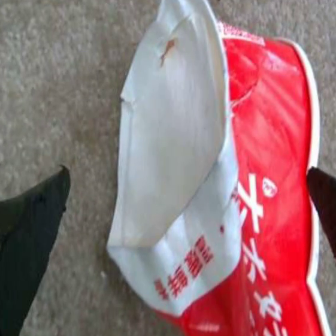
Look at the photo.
- camera range to pixel [250, 280] (inches): 4.6
- distance camera to pixel [198, 44] (inches): 4.7
- distance from camera to pixel [106, 119] (inches): 6.3
- pixel [76, 135] depth (inches): 6.1
- pixel [5, 11]/pixel [180, 23] farther from lens: pixel [5, 11]
- pixel [32, 101] depth value (inches): 6.0
- distance between pixel [198, 44] and pixel [76, 135] (inches): 2.9
- pixel [32, 101] distance from pixel [5, 11] (inches): 1.8
